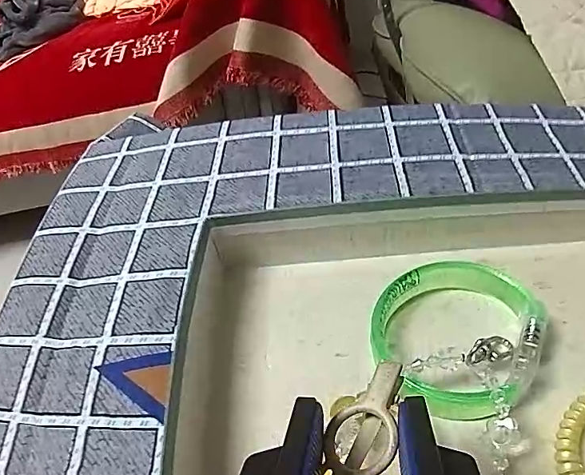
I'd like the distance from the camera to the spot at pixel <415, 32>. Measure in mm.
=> About 677 millimetres.
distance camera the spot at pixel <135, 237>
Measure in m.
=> About 0.285 metres.
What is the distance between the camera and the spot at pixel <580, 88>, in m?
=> About 0.506 metres.
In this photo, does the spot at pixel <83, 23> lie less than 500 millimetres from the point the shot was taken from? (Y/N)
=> N.
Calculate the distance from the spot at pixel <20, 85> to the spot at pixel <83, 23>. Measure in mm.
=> About 263 millimetres.
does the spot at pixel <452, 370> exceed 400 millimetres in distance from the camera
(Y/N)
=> N.
